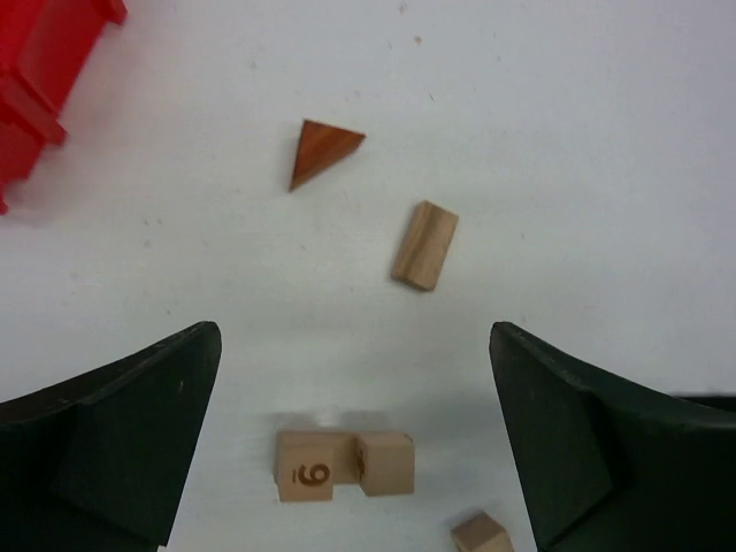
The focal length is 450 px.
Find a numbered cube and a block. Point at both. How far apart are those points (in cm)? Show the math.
Numbered cube: pixel (305, 457), depth: about 25.3 cm
Block: pixel (418, 267), depth: about 31.5 cm
Difference in the image plane: about 12.9 cm
Depth difference = 31.5 - 25.3 = 6.2 cm
Total distance = sqrt(difference in the image plane^2 + depth difference^2) = sqrt(12.9^2 + 6.2^2) = 14.3 cm
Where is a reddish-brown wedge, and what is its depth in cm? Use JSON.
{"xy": [326, 144], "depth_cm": 28.8}
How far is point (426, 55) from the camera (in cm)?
34.7
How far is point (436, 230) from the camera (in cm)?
32.1
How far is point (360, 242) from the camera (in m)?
0.319
